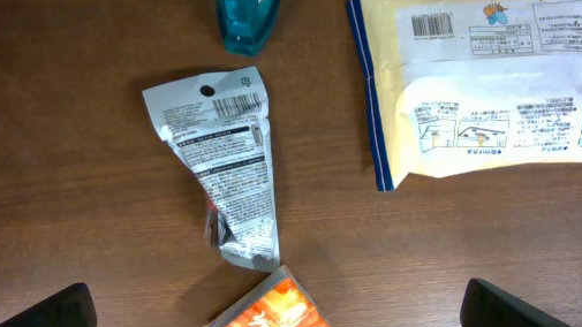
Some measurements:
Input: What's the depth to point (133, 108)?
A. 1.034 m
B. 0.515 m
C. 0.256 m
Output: C
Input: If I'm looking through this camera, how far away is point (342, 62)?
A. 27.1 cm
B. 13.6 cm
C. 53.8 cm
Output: A
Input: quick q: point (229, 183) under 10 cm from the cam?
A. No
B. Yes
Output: A
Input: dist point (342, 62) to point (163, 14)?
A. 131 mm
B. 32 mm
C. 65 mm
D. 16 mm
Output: A
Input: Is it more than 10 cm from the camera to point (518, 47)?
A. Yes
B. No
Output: A
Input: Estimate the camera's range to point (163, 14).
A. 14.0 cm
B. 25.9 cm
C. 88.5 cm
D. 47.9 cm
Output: B
